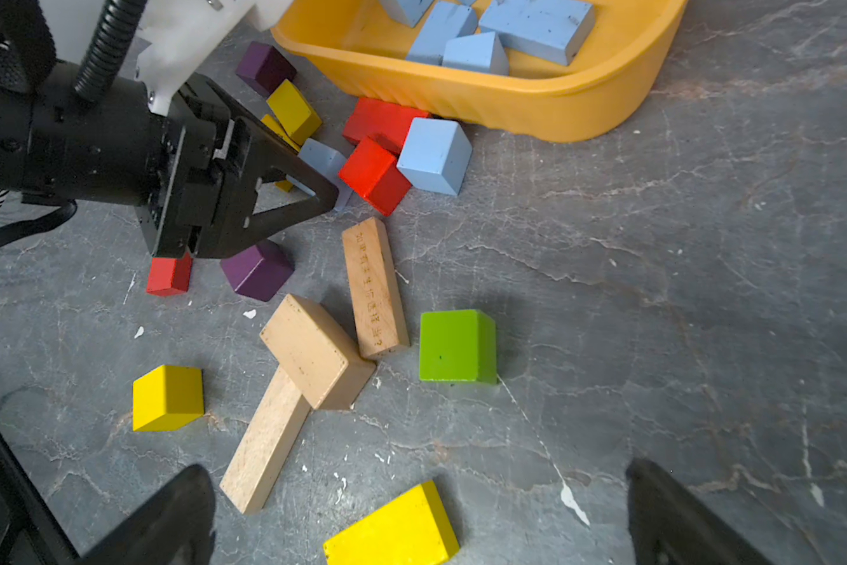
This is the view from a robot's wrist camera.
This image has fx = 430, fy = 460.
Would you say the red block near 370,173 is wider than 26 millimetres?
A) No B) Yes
B
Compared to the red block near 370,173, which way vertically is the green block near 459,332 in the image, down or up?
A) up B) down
B
